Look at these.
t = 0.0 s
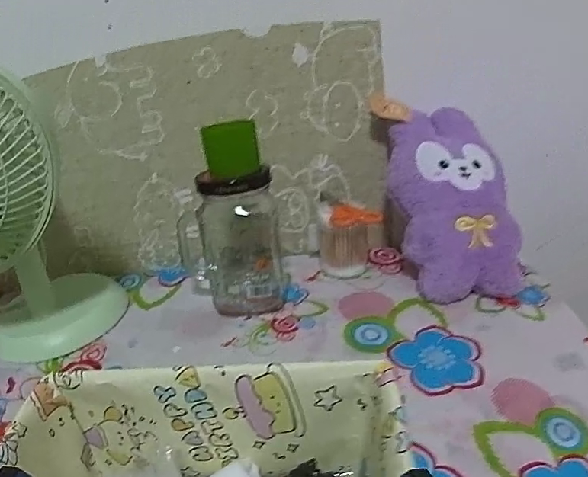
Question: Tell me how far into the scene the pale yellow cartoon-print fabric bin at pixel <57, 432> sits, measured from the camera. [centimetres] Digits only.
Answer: 22.2

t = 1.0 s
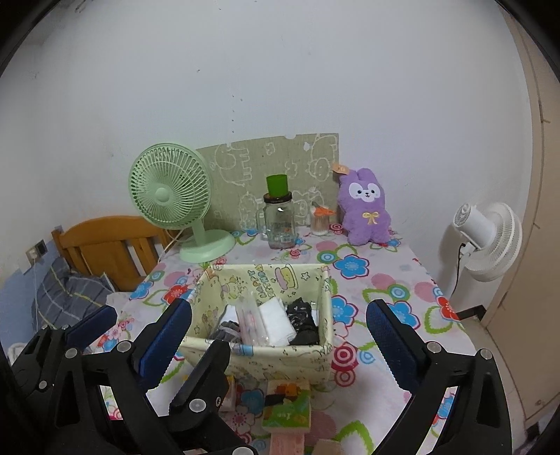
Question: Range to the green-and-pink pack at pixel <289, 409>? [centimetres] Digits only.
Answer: 18.9

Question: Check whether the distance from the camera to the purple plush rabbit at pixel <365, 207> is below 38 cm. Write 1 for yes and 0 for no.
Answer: 0

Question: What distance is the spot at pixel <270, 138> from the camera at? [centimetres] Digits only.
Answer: 57.1

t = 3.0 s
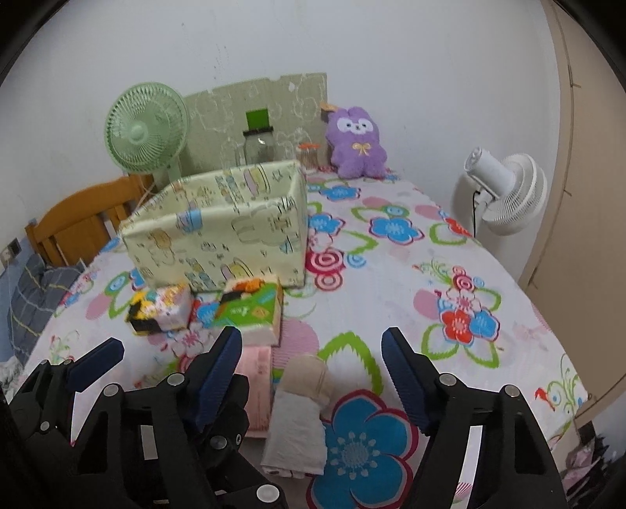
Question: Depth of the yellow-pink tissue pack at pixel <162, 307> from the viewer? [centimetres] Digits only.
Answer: 20.5

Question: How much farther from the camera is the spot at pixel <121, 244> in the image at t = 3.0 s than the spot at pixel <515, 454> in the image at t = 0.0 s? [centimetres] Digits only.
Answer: 11.6

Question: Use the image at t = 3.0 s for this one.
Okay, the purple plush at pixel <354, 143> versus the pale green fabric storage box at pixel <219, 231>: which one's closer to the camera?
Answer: pale green fabric storage box

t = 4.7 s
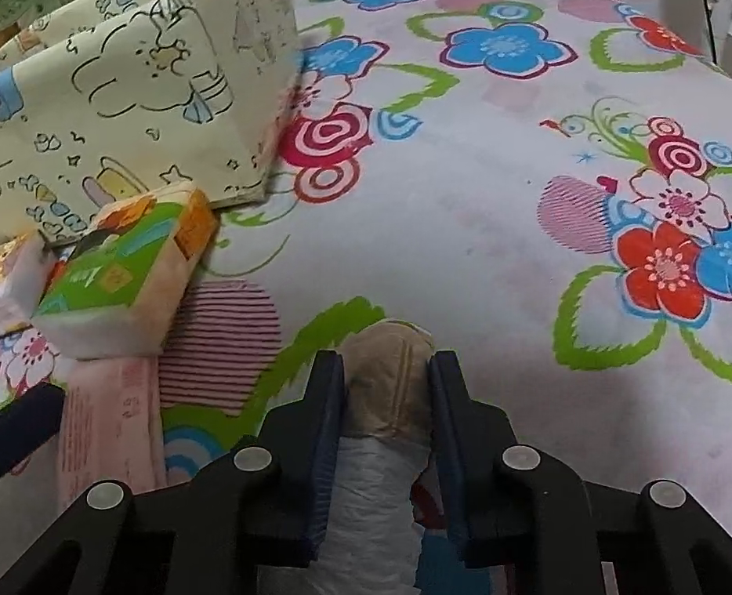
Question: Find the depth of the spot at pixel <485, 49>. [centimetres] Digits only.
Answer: 25.4

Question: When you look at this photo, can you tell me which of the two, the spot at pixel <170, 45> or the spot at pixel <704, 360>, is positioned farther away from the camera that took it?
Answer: spot at pixel <170, 45>

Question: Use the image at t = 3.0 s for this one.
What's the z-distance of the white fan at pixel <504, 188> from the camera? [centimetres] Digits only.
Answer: 50.6

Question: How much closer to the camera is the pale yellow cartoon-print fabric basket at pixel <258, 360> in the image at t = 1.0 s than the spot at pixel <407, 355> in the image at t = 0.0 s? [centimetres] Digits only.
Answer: 17.0

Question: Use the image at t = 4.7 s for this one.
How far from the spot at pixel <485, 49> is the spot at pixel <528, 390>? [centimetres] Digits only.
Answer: 21.6

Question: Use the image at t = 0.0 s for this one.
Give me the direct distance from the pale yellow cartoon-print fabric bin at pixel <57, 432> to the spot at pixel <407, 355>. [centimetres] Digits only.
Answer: 28.3

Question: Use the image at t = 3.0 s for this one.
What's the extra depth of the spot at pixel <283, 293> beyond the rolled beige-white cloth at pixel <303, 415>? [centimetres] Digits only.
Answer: 11.4

